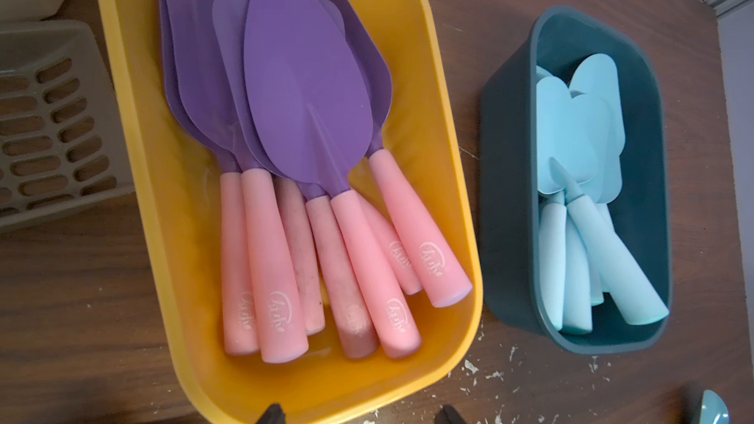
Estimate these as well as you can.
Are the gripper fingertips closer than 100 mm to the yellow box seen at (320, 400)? yes
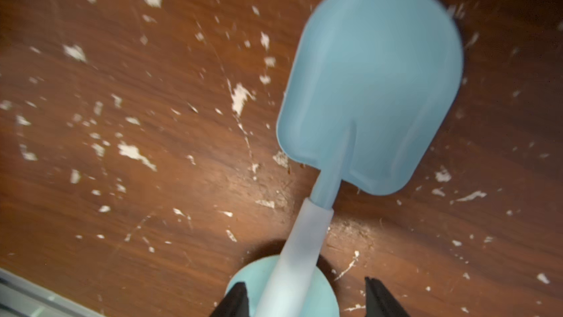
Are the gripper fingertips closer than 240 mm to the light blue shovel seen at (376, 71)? yes
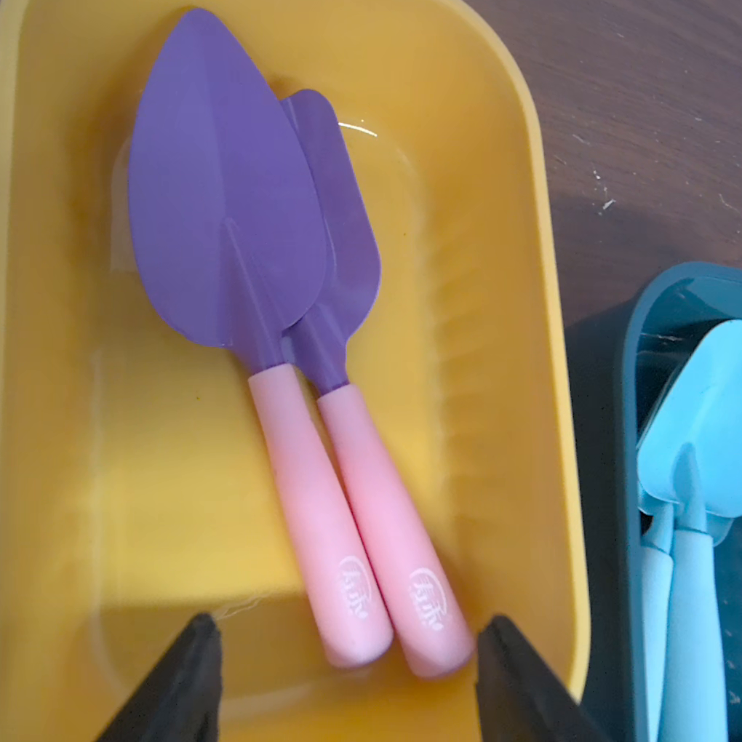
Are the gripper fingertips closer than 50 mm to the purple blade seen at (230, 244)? no
